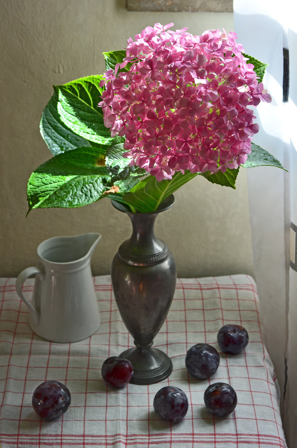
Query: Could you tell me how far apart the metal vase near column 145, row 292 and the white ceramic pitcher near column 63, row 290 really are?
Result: 16.2 cm.
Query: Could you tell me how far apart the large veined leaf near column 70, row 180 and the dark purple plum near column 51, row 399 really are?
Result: 30.3 cm.
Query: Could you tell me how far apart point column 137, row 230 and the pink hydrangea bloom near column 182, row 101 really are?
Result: 24.9 cm.
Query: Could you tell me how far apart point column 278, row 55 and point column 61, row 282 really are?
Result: 46.9 cm.
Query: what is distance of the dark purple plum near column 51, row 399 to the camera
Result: 87.5 cm.
